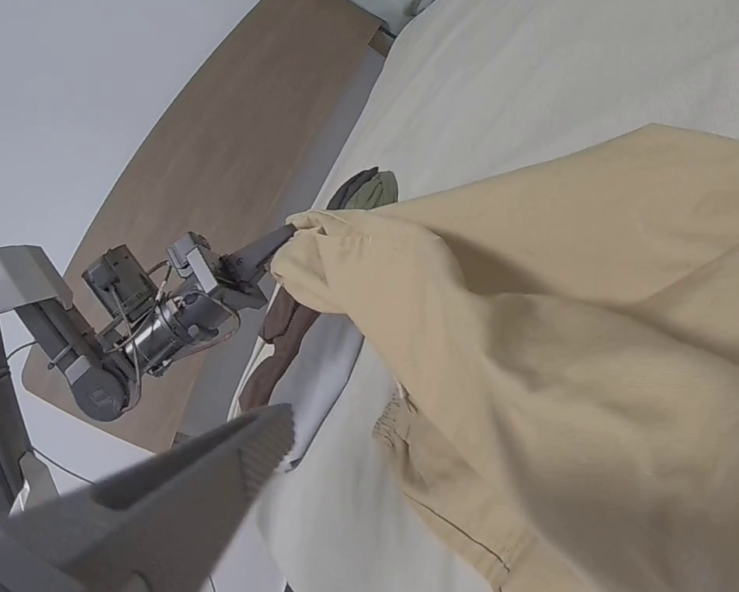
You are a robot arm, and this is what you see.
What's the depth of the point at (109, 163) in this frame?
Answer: I'd say 1.005 m.
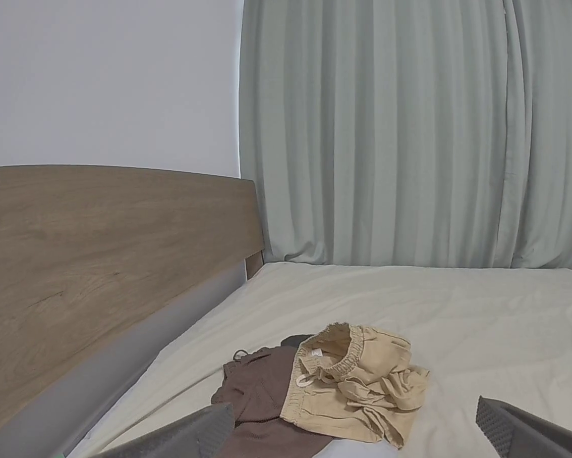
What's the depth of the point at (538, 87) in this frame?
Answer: I'd say 0.991 m.
